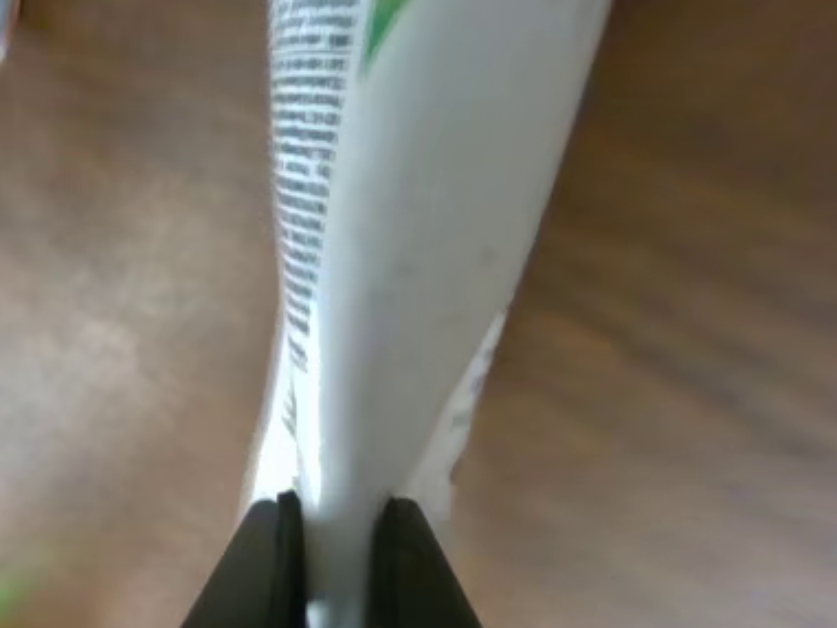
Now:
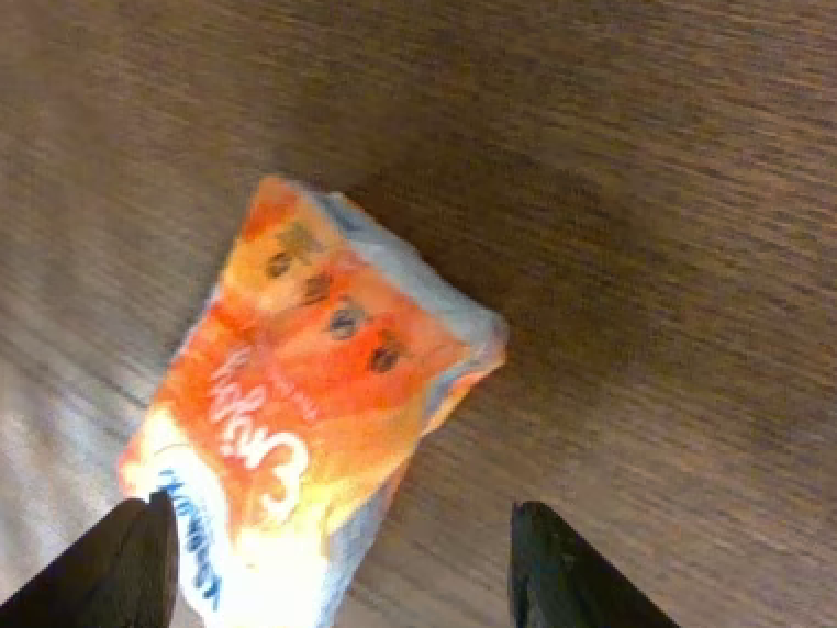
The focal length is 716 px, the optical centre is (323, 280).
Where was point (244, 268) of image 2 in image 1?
out of view
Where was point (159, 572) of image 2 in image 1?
on the gripper
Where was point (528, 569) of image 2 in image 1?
on the gripper
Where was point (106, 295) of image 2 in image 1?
out of view
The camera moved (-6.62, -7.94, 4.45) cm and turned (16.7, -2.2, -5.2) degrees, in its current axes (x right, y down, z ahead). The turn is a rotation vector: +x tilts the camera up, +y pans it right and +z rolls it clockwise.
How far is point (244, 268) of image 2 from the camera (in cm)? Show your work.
Match in image 1: out of view, so can't triangulate
Estimated depth ≈ 12.7 cm
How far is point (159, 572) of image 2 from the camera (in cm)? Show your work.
Match in image 1: it moves with the camera, so can't triangulate
Estimated depth ≈ 9.4 cm
